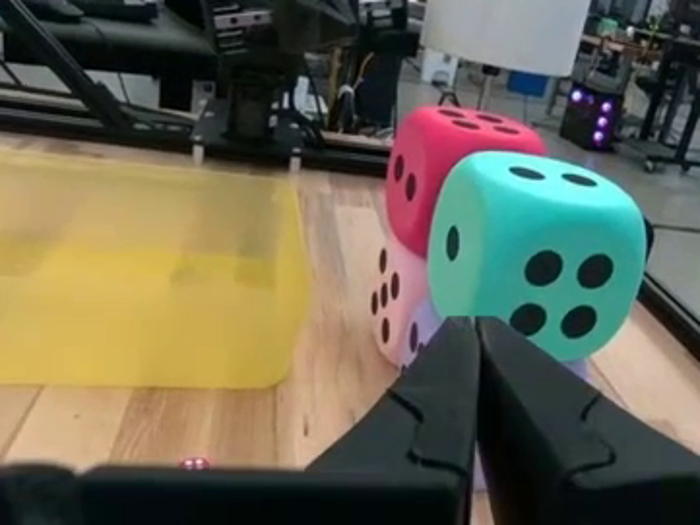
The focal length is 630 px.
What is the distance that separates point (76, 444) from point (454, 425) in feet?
0.972

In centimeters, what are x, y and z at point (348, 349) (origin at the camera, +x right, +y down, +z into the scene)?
(0.0, 5.7, 42.2)

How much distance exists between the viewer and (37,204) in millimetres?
467

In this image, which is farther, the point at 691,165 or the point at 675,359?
the point at 691,165

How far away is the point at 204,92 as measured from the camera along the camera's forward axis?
1.049 meters

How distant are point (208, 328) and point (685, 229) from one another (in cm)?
355.1

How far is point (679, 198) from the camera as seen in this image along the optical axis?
12.593 ft

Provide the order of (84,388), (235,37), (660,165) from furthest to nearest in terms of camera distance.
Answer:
(660,165), (235,37), (84,388)

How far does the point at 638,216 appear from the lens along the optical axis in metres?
0.265

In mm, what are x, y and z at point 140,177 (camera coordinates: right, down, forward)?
(-147, -61, 463)

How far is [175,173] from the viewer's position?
0.465 meters

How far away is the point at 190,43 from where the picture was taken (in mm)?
1006

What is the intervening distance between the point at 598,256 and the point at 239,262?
1.013 ft

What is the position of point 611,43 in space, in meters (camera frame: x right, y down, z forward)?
(2.002, -1.676, 4.565)

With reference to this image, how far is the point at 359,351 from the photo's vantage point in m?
0.421

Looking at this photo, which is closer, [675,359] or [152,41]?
[675,359]

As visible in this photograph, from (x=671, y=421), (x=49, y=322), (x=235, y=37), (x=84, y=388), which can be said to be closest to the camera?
(x=49, y=322)

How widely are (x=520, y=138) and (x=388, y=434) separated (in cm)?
30.5

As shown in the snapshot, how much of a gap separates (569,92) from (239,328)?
5018mm

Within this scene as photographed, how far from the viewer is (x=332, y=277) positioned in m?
0.510

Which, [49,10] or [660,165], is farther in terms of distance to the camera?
[660,165]

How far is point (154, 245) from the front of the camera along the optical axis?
49.1 cm

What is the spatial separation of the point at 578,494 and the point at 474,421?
16 millimetres
